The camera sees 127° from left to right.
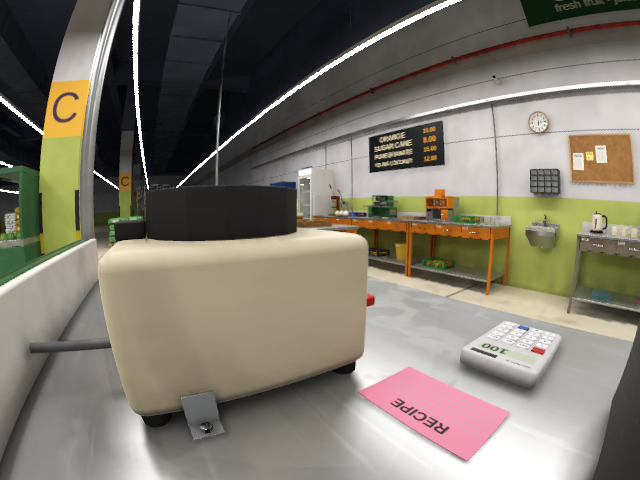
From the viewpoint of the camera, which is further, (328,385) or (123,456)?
(328,385)

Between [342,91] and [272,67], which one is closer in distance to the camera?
[342,91]

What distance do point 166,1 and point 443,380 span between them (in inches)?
396.43

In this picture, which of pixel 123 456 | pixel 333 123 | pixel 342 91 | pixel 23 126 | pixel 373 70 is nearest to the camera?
pixel 123 456

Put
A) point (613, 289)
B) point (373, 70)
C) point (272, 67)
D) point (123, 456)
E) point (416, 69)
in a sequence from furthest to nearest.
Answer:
point (272, 67) > point (373, 70) > point (416, 69) > point (613, 289) > point (123, 456)

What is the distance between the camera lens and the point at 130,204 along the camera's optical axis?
944.7cm

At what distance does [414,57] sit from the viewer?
4.40 metres

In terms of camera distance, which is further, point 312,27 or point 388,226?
point 312,27

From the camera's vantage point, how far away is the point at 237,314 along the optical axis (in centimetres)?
20.8

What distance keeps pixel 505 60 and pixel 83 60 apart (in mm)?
5519

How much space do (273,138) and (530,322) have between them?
1010.8 cm

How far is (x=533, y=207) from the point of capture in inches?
121.12

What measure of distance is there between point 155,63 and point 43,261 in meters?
13.14

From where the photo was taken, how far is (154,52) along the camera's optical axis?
8.33m

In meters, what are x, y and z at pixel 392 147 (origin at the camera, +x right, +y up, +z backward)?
(1.360, 1.735, -5.123)

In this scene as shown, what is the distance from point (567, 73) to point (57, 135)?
613.3 centimetres

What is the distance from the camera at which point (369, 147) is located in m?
5.64

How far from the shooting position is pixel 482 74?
3392 mm

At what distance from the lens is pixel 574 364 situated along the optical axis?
229mm

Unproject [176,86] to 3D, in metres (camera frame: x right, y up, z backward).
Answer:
(-4.384, 4.690, -7.224)

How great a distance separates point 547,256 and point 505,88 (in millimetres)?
2403

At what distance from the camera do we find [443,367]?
11.21 inches

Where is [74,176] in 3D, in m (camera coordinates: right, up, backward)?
(-2.638, 0.682, -2.267)
